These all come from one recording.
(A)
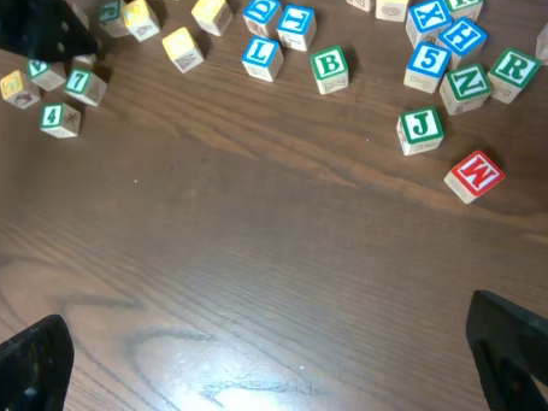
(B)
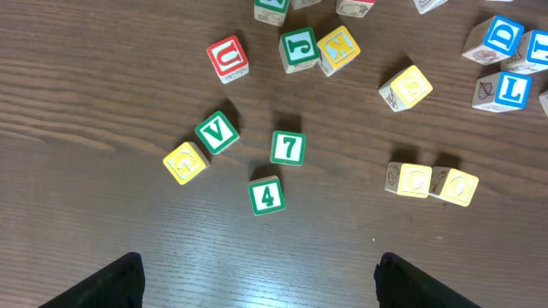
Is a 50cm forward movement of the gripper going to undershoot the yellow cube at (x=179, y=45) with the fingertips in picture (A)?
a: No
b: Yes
a
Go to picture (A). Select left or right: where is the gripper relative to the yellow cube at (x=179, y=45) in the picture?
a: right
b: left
a
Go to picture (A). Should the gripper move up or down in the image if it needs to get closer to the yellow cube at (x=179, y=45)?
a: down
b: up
b
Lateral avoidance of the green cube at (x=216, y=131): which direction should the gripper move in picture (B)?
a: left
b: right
b
